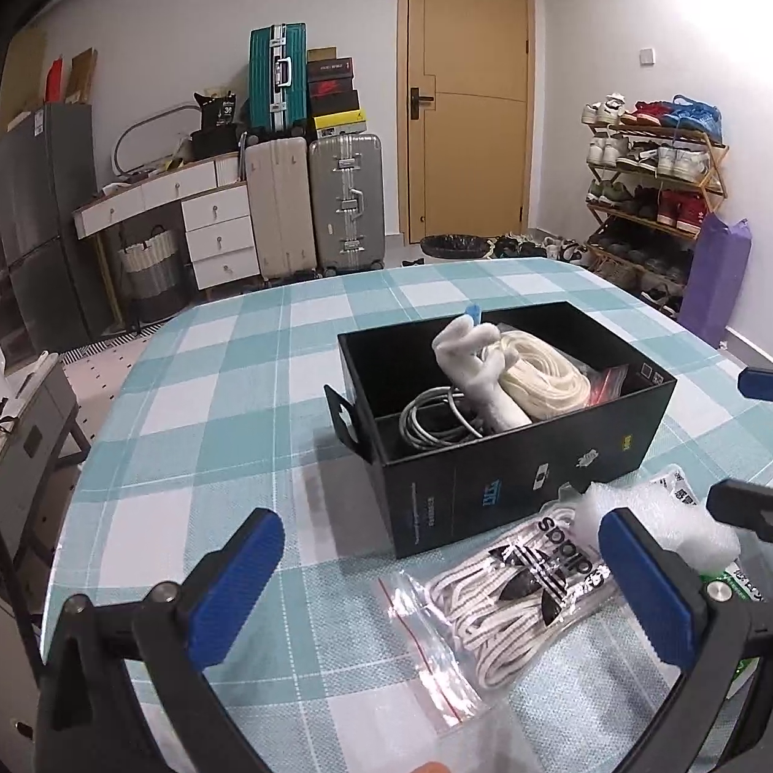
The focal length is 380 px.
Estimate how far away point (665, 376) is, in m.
0.20
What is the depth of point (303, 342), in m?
0.37
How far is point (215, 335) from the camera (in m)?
0.39
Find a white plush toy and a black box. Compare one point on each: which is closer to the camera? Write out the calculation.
White plush toy: pixel (456, 349), depth ≈ 20.1 cm
Black box: pixel (436, 498), depth ≈ 16.2 cm
Compare the depths: 16.2 < 20.1
Closer to the camera: black box
